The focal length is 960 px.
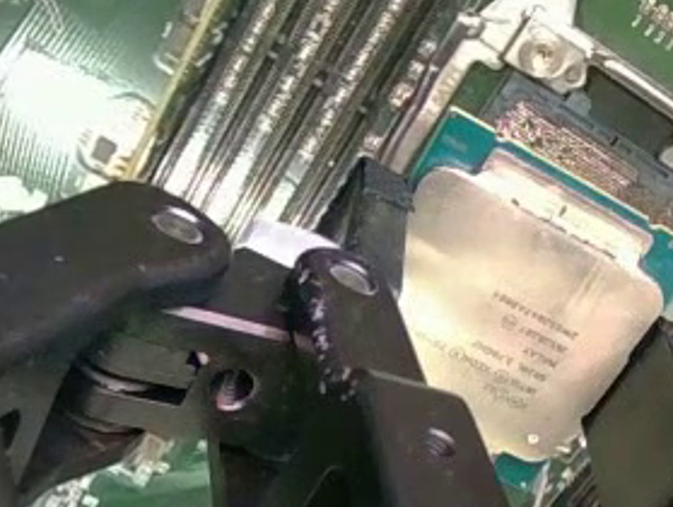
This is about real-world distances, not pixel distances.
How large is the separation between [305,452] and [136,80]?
125 millimetres

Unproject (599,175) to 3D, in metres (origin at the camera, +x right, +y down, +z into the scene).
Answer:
(0.055, -0.016, 0.198)

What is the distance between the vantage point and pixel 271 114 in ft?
0.662

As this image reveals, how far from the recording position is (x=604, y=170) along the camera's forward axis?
19.7cm

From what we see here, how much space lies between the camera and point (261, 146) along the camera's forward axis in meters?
0.204

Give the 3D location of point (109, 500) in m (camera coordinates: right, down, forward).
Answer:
(-0.057, 0.063, 0.245)

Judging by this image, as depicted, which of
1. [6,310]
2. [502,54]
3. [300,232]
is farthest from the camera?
[502,54]

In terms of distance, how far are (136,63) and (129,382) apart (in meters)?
0.110

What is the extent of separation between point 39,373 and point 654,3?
14.5 cm

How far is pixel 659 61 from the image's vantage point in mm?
191

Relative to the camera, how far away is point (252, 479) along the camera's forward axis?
0.110 meters

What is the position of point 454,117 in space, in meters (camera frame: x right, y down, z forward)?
(0.017, -0.020, 0.141)

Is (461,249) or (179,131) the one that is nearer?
(461,249)

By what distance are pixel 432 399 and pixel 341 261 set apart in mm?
30

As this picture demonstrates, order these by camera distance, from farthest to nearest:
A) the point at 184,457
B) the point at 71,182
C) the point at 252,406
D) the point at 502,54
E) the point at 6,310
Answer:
the point at 184,457 > the point at 71,182 > the point at 502,54 > the point at 252,406 > the point at 6,310

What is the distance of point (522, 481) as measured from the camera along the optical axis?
162 millimetres

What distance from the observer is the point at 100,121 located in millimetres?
207

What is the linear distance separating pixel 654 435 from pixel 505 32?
92 mm

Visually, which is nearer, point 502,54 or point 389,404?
point 389,404

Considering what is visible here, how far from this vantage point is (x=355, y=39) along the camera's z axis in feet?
0.639

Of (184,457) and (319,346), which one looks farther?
(184,457)

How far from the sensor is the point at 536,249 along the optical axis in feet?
0.469

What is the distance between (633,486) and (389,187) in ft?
0.186
